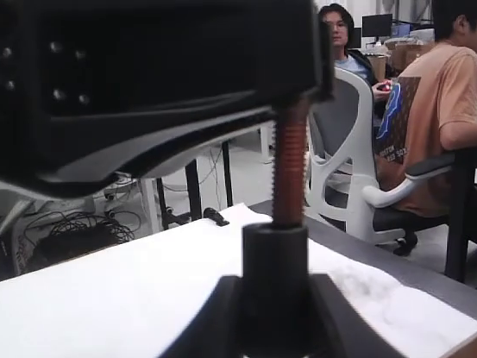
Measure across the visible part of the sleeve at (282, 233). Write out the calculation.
Actual span: about 1.7 cm
Edges: (242, 236), (307, 232)
Span in pixels = sqrt((307 - 242)^2 + (236 - 232)^2) = 65 px
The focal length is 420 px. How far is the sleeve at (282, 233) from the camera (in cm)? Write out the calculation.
Distance from the camera = focal length * actual span / span in pixels = 420 * 1.7 / 65 = 11.0 cm
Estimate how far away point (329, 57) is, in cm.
10.8
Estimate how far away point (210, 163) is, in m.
3.497
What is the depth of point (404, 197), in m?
1.443
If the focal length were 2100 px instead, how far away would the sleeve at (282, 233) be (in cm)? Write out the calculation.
Distance from the camera = focal length * actual span / span in pixels = 2100 * 1.7 / 65 = 54.9 cm
